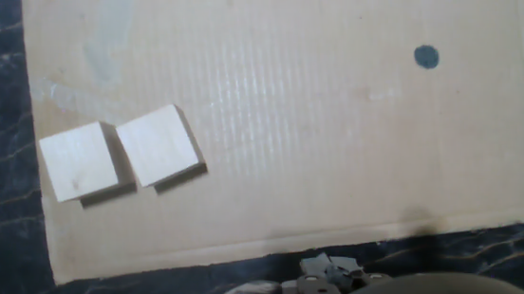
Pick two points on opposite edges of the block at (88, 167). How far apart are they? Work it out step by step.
Actual size ≈ 5.2 cm
Opposite edges: (76, 128), (96, 192)
Size in pixels = √((96 − 76)² + (192 − 128)²) = 67 px
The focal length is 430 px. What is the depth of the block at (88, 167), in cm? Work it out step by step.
Depth = focal length × actual size / size in pixels = 430 × 5.2 / 67 = 33.4 cm
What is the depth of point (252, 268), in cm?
38.1
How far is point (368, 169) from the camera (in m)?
0.381
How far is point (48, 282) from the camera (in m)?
0.382
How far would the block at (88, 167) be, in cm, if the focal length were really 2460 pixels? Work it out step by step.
Depth = focal length × actual size / size in pixels = 2460 × 5.2 / 67 = 190.9 cm
